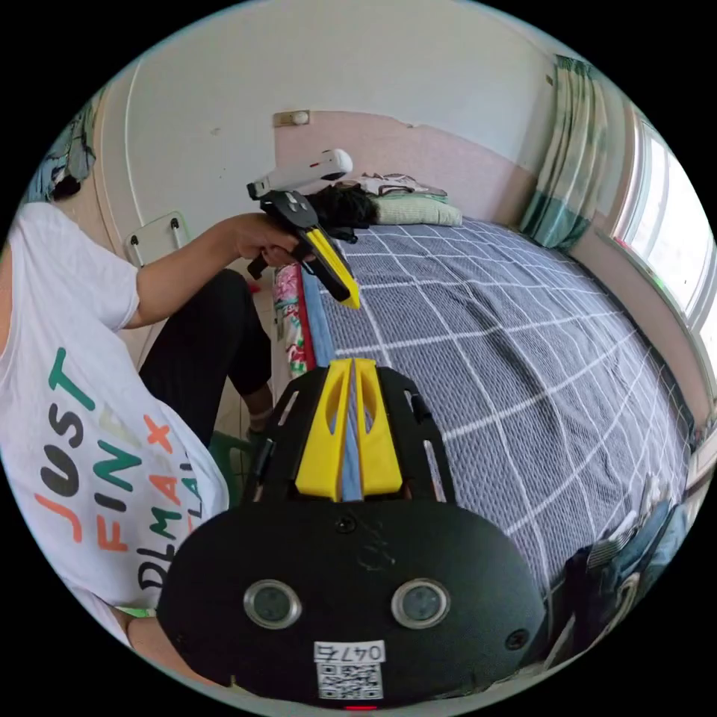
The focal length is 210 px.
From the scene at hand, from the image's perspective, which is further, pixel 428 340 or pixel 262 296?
pixel 262 296

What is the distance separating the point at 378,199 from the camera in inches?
26.52

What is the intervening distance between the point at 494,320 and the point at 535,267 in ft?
2.16

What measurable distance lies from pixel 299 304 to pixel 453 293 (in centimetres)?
35.7

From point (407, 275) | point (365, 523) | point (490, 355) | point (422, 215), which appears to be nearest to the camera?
point (365, 523)

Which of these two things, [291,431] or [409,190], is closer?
[291,431]

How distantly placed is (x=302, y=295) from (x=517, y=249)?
1076mm

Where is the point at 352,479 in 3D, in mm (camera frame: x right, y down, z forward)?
(-11, 137, 222)

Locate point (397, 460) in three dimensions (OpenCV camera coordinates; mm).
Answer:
(13, 34, 66)

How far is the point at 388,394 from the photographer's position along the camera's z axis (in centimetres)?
9.1

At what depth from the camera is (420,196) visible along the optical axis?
2.365ft

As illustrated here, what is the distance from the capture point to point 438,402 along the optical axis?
29.3 cm

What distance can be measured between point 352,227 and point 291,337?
21.31 inches

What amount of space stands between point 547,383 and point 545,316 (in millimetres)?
270

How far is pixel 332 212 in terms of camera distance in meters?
0.62

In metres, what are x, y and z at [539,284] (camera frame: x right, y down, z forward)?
(0.672, -0.291, 0.582)

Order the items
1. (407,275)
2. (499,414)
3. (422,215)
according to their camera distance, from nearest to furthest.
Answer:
(499,414) → (407,275) → (422,215)

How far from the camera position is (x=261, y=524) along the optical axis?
0.04 metres

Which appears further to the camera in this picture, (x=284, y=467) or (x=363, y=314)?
(x=363, y=314)

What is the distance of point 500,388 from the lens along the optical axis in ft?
1.03

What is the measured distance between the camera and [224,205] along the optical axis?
2.540 feet

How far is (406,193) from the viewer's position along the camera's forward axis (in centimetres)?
70.5
